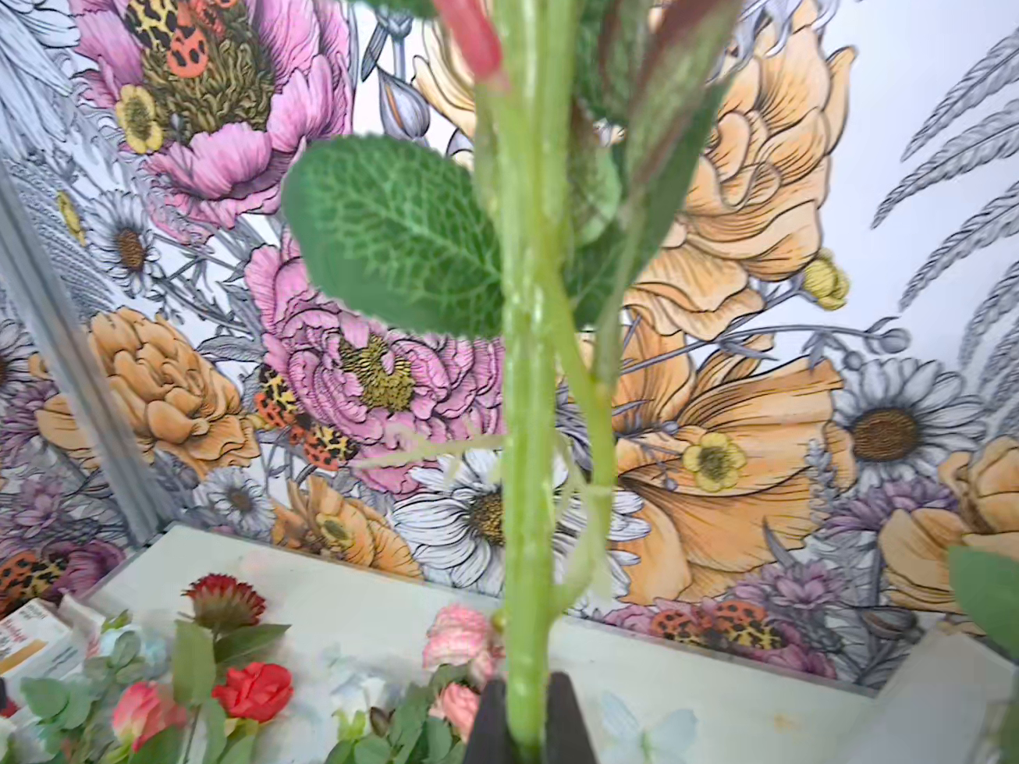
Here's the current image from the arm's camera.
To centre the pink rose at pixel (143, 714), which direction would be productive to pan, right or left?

Left

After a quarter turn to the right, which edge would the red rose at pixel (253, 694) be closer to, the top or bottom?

Top

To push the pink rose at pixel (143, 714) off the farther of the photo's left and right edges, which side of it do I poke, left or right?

Left

